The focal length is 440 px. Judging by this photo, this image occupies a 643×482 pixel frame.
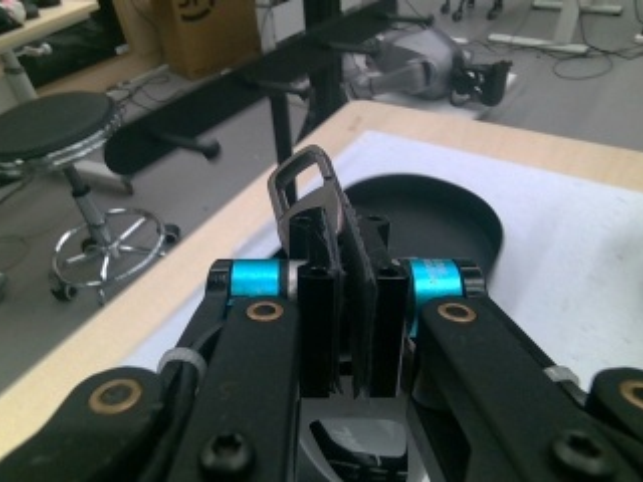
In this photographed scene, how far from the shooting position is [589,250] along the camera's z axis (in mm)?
389

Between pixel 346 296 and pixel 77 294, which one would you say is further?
pixel 77 294

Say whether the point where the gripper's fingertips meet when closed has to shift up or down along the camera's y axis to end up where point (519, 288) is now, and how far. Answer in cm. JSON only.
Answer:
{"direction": "down", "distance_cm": 3.1}

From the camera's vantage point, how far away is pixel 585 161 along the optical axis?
512mm

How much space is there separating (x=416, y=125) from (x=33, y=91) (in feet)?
4.816

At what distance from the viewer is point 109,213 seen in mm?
1330

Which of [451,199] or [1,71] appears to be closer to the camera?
[451,199]

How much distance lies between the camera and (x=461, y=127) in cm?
58.3

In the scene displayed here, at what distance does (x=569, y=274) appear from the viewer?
0.369m

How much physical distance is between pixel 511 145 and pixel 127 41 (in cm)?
251.0

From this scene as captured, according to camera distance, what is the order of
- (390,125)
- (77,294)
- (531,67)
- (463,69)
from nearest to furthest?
(390,125), (77,294), (463,69), (531,67)

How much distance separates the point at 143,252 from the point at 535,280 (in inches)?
45.60

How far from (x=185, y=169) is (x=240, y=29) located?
3.888ft

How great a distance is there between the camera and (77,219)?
4.916 feet

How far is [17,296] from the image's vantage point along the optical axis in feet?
4.053

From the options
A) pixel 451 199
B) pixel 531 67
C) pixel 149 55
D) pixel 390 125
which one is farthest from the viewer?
pixel 149 55

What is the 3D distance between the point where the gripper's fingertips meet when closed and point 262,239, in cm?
31.4

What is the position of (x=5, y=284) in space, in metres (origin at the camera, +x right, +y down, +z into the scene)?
(-0.954, 0.130, 1.253)

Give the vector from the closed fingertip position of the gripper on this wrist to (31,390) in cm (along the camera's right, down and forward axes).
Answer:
(-22.6, 10.7, 20.6)

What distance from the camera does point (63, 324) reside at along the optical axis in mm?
1152

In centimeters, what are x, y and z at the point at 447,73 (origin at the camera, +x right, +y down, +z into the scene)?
(53.0, -71.4, 188.1)

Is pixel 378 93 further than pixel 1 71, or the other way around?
pixel 378 93

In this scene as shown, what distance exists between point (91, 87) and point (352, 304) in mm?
2725

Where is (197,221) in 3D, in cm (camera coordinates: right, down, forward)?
(-41.8, -6.4, 144.8)

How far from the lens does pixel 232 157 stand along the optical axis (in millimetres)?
1744

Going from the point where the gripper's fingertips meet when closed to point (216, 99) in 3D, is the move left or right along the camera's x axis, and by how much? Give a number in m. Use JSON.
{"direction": "left", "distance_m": 0.057}

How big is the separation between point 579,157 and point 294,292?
1.769 feet
